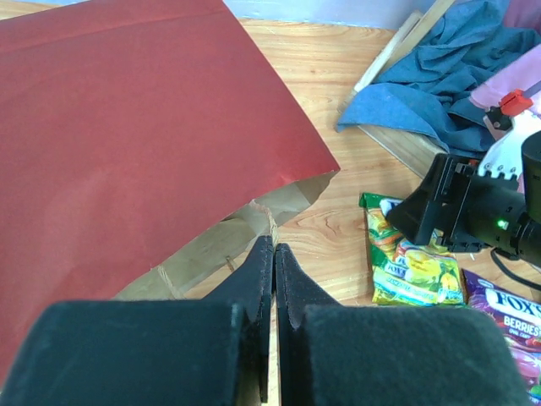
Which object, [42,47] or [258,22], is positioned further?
[258,22]

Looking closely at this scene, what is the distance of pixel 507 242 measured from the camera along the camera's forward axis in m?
0.297

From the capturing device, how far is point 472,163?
330 millimetres

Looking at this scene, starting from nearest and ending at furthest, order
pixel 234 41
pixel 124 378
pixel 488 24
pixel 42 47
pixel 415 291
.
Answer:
pixel 124 378, pixel 42 47, pixel 234 41, pixel 415 291, pixel 488 24

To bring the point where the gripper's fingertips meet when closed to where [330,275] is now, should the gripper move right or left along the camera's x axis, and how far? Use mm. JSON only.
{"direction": "right", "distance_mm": 67}

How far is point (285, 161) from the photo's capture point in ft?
0.865

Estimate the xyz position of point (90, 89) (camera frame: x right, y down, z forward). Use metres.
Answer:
(-0.142, -0.090, 0.251)

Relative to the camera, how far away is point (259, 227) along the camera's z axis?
15.40 inches

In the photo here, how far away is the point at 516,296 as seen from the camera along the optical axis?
443mm

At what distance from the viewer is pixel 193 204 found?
225 mm

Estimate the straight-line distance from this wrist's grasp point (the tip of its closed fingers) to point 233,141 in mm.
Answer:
134

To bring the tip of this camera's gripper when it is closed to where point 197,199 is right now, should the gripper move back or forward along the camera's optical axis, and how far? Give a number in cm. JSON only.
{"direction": "forward", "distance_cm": 7.8}

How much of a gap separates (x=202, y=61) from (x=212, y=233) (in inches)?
7.12

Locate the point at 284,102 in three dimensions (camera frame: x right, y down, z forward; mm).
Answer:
(8, -96, 308)

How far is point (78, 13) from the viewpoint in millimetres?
284

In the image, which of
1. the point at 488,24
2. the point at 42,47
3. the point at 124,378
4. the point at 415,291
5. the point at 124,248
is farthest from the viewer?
the point at 488,24

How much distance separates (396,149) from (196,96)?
0.321 metres

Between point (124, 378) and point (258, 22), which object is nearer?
point (124, 378)

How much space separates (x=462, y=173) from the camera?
326 mm

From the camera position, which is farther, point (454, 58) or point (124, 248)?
point (454, 58)

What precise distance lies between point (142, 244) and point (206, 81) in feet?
0.507

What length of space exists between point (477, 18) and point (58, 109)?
514 mm

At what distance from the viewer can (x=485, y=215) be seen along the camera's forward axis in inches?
12.42

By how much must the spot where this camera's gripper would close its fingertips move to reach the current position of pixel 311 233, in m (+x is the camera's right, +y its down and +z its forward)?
(0.046, 0.016, 0.266)

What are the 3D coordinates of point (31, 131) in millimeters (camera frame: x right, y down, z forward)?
(-171, -52, 229)

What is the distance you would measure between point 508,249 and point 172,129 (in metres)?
0.312
